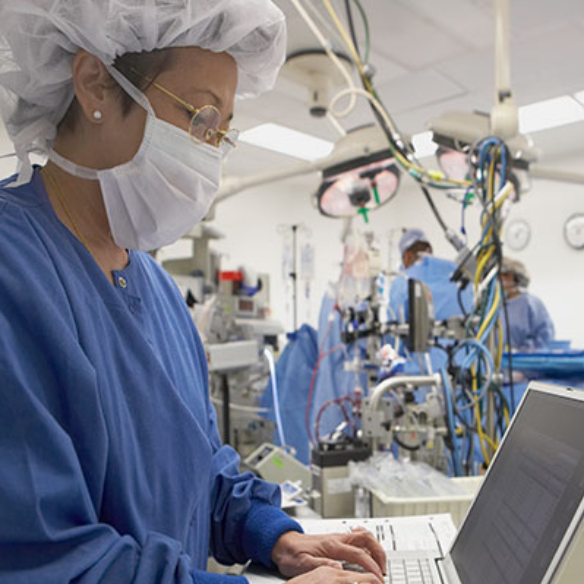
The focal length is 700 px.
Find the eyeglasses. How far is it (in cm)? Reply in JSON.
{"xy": [204, 122], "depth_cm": 74.3}
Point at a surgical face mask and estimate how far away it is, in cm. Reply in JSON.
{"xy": [155, 182], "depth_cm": 72.8}
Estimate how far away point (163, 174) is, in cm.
73.6
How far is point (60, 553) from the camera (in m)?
0.502
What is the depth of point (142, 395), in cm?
63.7
